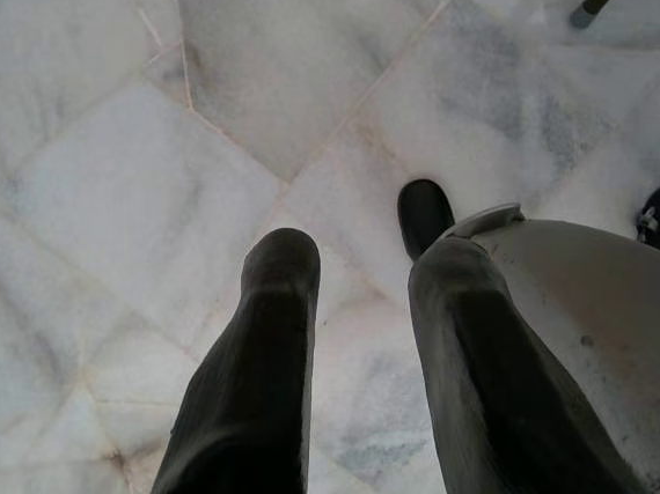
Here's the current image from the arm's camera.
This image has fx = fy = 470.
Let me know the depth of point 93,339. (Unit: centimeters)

69.7 cm

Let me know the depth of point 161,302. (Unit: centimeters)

67.7 cm

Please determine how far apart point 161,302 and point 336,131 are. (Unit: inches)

13.6 in

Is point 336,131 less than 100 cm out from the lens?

yes

